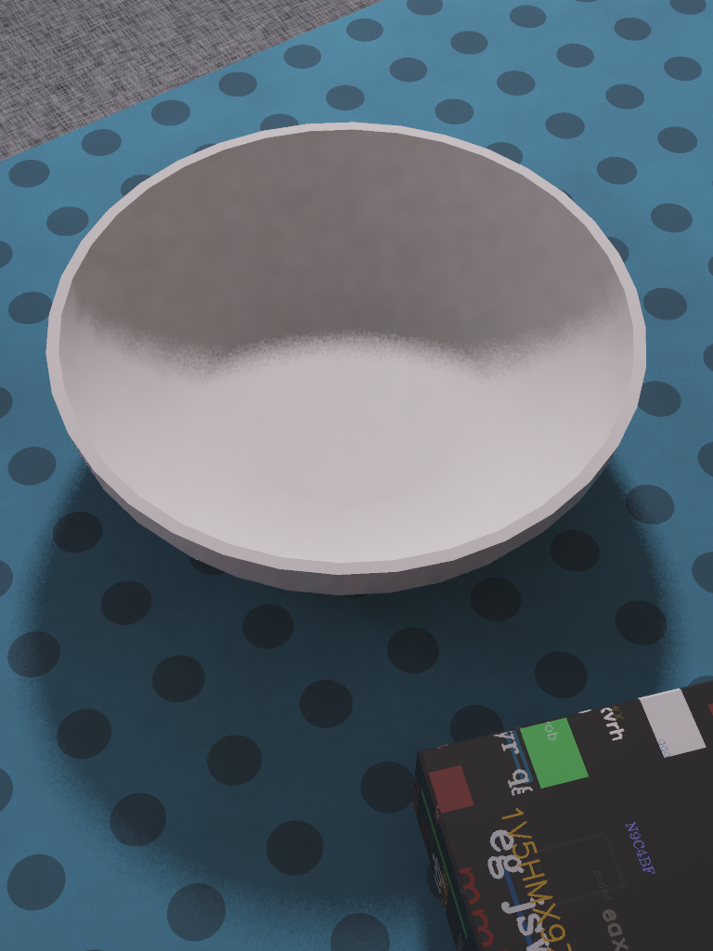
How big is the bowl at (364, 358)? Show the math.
Real size ≈ 14.2 cm
Opposite edges: (46, 358), (645, 358)
Size in the image = 645 - 46 = 599 px
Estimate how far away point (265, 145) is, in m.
0.384
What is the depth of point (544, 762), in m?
0.292
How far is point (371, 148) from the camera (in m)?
0.389
